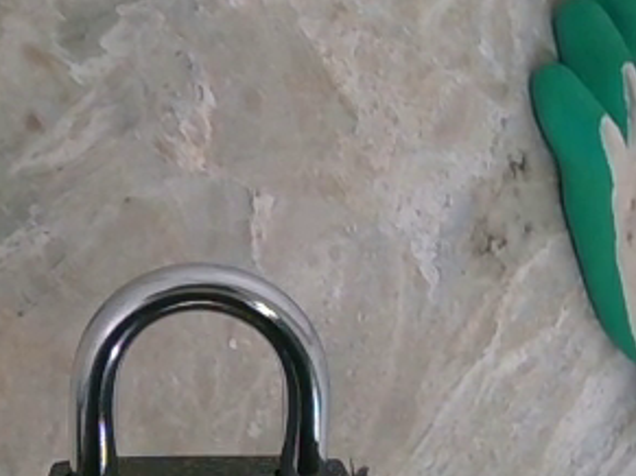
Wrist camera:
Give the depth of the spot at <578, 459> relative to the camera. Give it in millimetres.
About 388 mm.
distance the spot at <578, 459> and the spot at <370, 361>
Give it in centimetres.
About 13.6 cm.
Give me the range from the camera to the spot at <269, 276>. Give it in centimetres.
About 27.2 cm.
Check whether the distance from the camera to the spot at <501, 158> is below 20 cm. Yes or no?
No.
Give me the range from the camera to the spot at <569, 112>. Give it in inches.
About 13.5 in.
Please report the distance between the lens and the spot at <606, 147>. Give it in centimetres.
About 34.7 cm.
